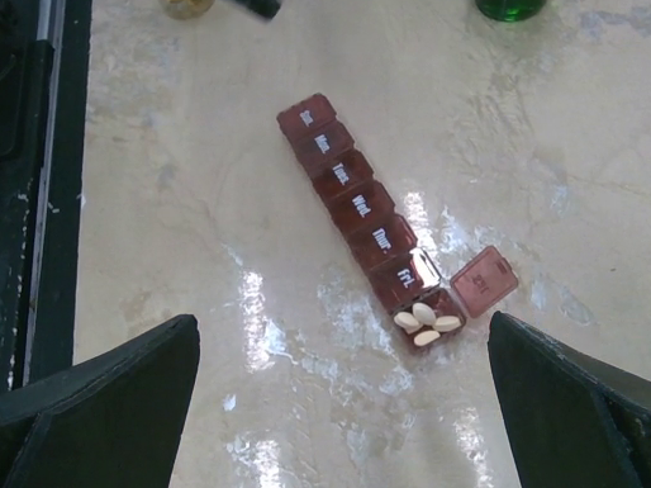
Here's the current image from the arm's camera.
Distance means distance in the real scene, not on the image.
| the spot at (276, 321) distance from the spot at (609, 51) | 31.9 centimeters |
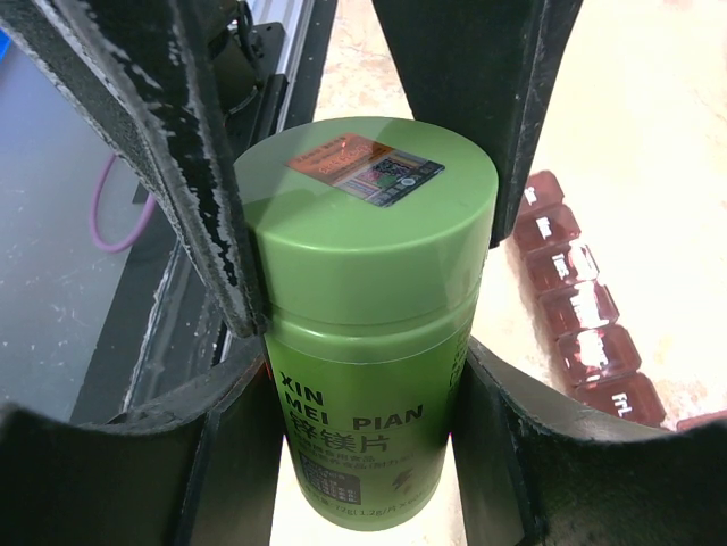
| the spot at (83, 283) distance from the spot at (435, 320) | 41.5 centimeters |
